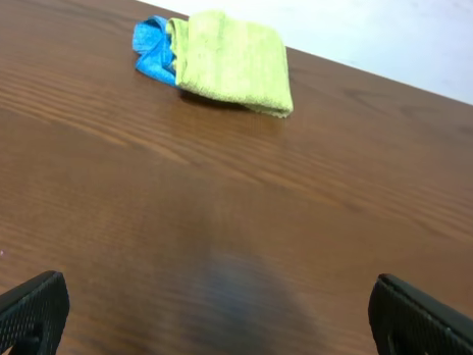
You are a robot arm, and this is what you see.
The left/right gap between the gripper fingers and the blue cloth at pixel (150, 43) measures 8.4 centimeters left.
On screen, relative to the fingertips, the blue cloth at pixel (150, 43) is higher.
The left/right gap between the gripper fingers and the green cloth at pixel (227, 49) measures 1.4 centimeters right.
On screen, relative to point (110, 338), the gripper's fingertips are higher.
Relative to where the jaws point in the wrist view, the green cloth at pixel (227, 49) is 3.0 centimeters up.
